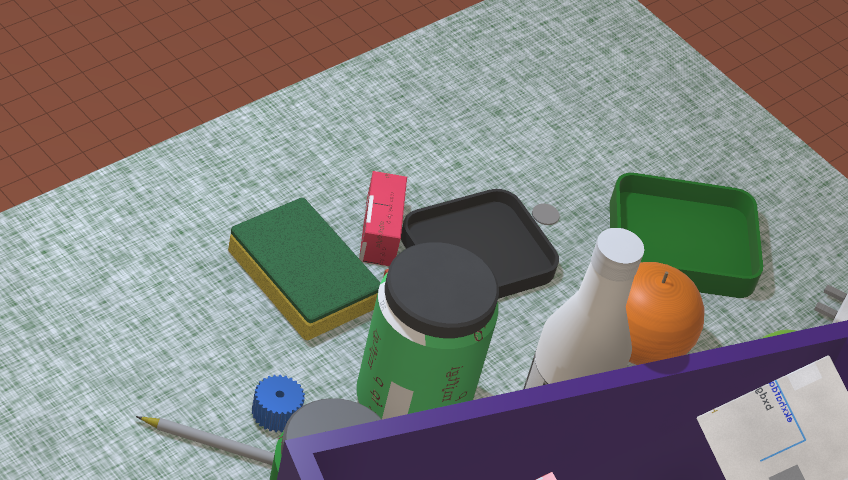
Seen from the camera, the jar at (428, 331) lies at a depth of 1.4 m.
The distance between the camera and the tray at (693, 230) comes out to 1.6 m.
From the viewpoint of this photo, the coin at (545, 214) is 1.6 m away.
Comparing the surface at (407, 448) with the surface at (806, 137), the nearer to the camera is the surface at (407, 448).
When the surface at (320, 129) and the surface at (759, 463) are compared by camera distance, the farther is the surface at (320, 129).
Looking through the camera, the surface at (505, 257) is about 1.6 m away.
The straight-line distance between the jar at (428, 331) and the coin at (545, 214) is 0.3 m.
The depth at the surface at (645, 280) is 1.5 m.
